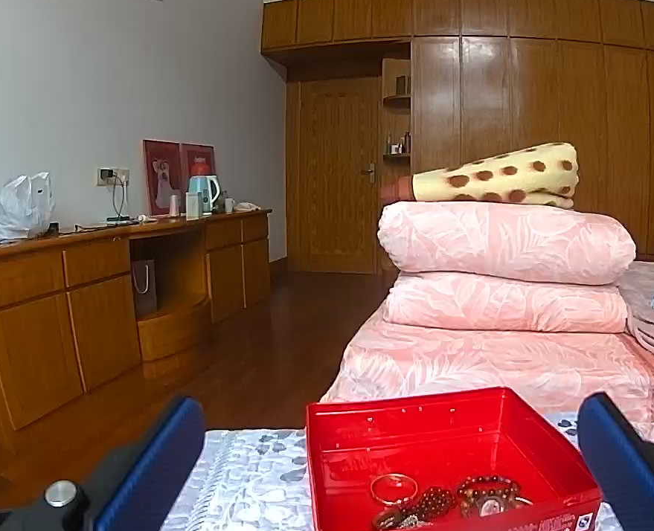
the point at 211,333 camera depth (cm) = 245
the point at 81,56 camera depth (cm) = 194
the point at 517,24 camera depth (cm) = 307
the point at 358,114 camera depth (cm) = 412
the point at 419,367 camera depth (cm) = 93
the point at 219,178 camera depth (cm) = 335
